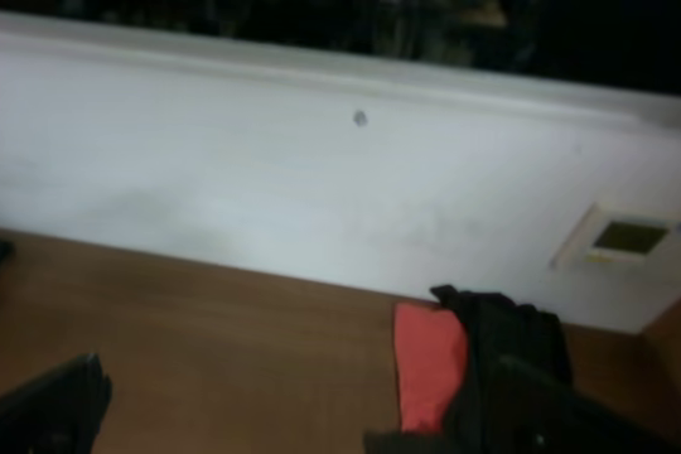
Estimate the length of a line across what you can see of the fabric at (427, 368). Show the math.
True size ≈ 10.4 cm
Opposite edges: (397, 368), (464, 368)
Size in pixels = 464 - 397 = 67 px
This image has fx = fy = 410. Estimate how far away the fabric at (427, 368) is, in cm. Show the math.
Distance from the camera = focal length * true size / size in pixels = 410 * 10.4 / 67 = 63.6 cm
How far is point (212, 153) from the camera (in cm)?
60.3
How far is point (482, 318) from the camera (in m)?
0.67
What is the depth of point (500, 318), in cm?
67.0
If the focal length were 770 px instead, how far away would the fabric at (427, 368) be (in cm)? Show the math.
Distance from the camera = focal length * true size / size in pixels = 770 * 10.4 / 67 = 119.5 cm
